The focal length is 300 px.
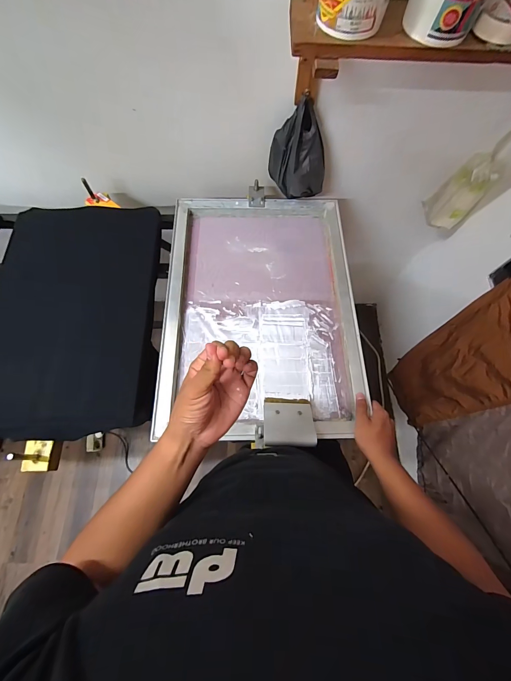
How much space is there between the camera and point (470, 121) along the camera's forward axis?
2.738 ft

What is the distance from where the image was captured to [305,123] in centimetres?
73.9

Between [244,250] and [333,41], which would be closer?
[333,41]

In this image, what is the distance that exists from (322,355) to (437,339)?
0.629 m

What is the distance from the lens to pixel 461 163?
2.981 feet

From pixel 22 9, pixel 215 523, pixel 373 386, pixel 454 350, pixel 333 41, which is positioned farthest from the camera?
pixel 373 386

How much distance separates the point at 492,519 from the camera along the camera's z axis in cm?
82.1

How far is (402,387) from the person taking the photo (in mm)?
1319

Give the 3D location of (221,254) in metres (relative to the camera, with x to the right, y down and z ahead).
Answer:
(-0.094, -0.235, 0.830)

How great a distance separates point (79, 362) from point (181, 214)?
0.475m

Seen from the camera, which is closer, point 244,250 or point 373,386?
point 244,250

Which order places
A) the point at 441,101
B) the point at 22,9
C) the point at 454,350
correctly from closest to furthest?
1. the point at 22,9
2. the point at 441,101
3. the point at 454,350

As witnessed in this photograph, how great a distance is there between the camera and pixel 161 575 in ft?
0.771

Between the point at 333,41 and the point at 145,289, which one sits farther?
the point at 145,289

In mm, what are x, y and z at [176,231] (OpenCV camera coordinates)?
(-215, -297, 828)

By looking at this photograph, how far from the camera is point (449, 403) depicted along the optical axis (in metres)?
1.059

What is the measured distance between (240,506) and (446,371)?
98.3cm

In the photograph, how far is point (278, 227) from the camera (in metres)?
0.862

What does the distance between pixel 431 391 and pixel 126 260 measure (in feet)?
3.688

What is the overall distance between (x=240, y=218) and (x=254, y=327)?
35.2 cm

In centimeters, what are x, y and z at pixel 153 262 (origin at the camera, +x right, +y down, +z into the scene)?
(-28.0, -21.4, 83.6)

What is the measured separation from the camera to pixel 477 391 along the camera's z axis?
919mm

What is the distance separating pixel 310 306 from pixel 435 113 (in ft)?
2.255
